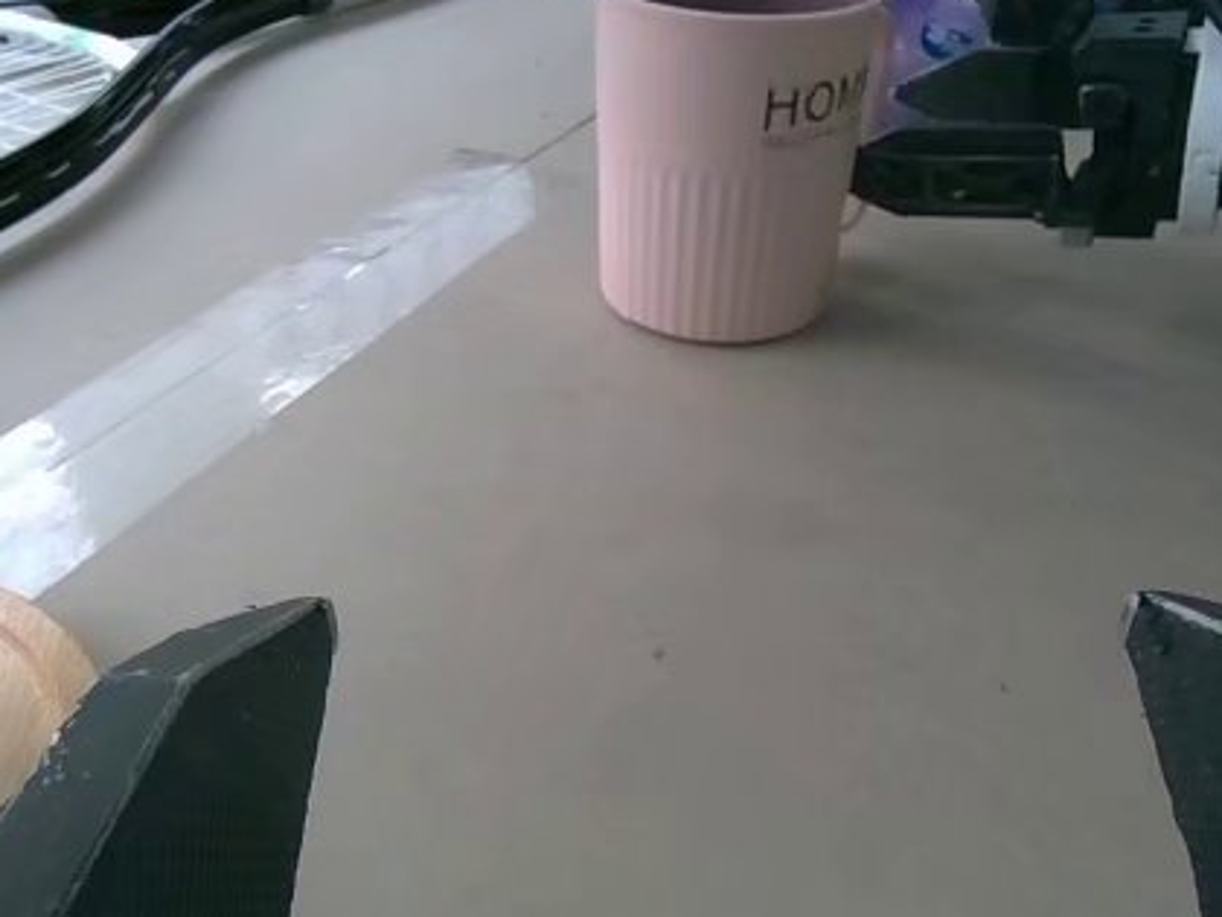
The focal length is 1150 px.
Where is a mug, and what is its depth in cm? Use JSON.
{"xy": [740, 65], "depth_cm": 30.7}
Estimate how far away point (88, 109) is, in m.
0.460
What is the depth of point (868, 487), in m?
0.300
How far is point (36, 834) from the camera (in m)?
0.063
